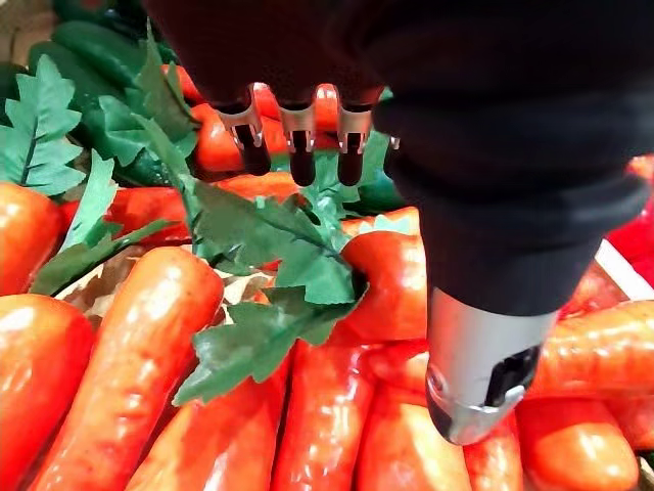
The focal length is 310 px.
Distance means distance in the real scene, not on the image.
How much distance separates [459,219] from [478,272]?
0.035 feet

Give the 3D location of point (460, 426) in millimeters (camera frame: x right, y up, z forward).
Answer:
(30, -41, 74)

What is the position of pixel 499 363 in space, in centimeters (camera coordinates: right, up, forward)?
(3.3, -2.2, 6.2)

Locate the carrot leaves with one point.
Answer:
(276, 276)

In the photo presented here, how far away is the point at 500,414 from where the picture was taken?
71 mm

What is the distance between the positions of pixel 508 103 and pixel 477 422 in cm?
6.9

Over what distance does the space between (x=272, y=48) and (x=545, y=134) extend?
53 mm

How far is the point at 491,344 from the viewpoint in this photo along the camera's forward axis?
0.060m

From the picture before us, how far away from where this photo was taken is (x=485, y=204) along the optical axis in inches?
1.86

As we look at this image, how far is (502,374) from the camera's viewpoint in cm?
6.4

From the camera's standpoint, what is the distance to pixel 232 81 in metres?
0.074

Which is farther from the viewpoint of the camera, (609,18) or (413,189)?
(413,189)

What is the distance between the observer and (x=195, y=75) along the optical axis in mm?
73

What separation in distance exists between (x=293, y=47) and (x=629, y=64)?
0.053 m

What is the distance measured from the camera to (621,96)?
0.036 meters

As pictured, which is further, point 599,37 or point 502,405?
point 502,405

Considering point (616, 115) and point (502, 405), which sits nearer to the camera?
point (616, 115)

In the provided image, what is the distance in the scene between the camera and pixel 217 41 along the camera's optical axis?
62 mm
